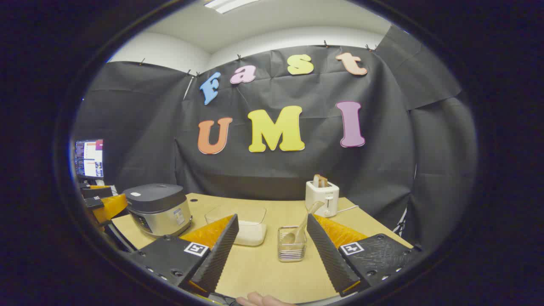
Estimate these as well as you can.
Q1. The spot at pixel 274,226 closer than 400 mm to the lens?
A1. No

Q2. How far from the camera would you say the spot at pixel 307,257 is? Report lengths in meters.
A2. Approx. 0.317 m

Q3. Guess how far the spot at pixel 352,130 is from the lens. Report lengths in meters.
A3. Approx. 0.667 m

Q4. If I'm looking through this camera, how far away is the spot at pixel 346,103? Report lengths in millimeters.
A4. Approx. 656 mm

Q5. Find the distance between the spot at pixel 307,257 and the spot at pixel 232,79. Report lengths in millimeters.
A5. Approx. 1354 mm

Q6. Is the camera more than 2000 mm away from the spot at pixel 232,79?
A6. No

